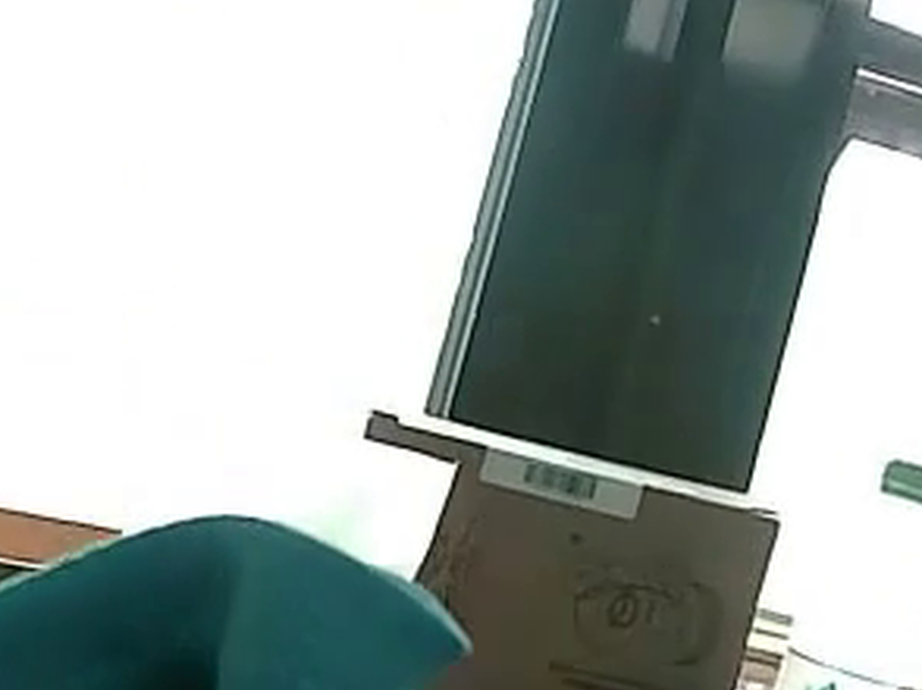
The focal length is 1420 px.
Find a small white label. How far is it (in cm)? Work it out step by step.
Location: (522, 475)
Endpoints: (481, 465), (636, 502)
Apparent size = sqrt((636 - 481)^2 + (502 - 465)^2) = 159 px
Physical size: about 7.6 cm
Depth = focal length * physical size / apparent size = 1420 * 7.6 / 159 = 67.9 cm
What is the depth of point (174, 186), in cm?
92.5
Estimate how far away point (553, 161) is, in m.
0.81
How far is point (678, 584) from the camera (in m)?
0.67
